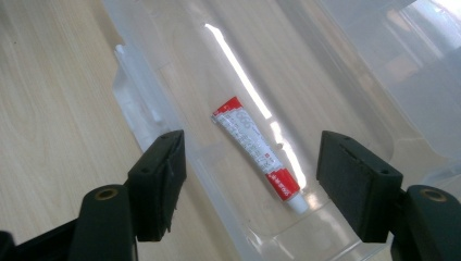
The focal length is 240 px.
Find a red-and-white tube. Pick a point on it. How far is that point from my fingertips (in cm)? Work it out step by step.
Where the fingertips would meet: at (248, 144), depth ≈ 11.2 cm
Red-and-white tube: at (231, 115), depth ≈ 23.8 cm
Forward = object depth − fingertip depth = 23.8 − 11.2 = 12.6 cm
Right of the fingertips ≈ -0.8 cm
Down from the fingertips ≈ -2.1 cm
Distance = √(forward² + right² + down²) = √(12.6² + (-0.8)² + (-2.1)²) = 12.8 cm
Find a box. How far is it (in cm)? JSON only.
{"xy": [282, 53], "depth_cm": 26.4}
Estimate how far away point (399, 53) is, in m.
0.26
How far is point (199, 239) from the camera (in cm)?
22.8
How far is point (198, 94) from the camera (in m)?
0.26
